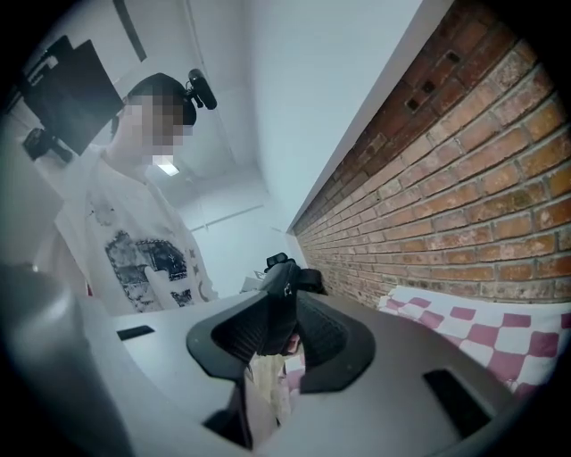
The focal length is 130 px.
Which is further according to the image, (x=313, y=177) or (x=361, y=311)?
(x=313, y=177)

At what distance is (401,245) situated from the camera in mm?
467

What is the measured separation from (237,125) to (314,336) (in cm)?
260.9

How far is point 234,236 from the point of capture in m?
2.62

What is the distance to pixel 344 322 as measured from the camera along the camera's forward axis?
0.06 metres

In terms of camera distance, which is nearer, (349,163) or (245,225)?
(349,163)

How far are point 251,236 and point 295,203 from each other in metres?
1.62

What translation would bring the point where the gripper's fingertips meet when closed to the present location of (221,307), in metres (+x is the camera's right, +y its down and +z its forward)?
(-0.033, -0.003, -0.033)

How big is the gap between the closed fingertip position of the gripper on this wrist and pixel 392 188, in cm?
57.6

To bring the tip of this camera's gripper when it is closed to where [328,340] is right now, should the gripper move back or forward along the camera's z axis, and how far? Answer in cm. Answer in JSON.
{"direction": "back", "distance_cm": 3.9}

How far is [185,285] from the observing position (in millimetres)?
196

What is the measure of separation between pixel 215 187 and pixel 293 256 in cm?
229.5

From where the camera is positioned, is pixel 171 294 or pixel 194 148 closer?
pixel 171 294

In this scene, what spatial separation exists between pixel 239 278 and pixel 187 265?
8.267ft

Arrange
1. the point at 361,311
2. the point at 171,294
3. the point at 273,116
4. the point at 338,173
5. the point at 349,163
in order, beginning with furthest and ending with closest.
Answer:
1. the point at 273,116
2. the point at 338,173
3. the point at 349,163
4. the point at 171,294
5. the point at 361,311

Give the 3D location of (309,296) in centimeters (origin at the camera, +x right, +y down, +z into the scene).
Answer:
(1.9, 5.3, 9.5)

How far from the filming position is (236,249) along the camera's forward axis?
2574 mm

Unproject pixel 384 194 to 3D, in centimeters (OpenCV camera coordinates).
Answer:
(41.7, -13.8, 47.9)

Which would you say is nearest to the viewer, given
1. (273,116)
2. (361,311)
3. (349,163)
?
(361,311)

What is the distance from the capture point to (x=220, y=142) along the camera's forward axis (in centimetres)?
210.4

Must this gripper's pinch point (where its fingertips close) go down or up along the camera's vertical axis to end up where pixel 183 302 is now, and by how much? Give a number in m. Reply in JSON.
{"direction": "down", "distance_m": 0.069}

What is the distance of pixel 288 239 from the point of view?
2.60 meters

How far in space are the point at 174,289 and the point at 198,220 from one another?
118.72 inches

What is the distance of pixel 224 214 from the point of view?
8.856 ft

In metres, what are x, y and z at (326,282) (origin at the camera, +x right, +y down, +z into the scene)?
(0.546, 0.728, 1.672)

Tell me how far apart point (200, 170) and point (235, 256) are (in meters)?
2.00

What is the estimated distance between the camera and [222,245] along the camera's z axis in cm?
256.6
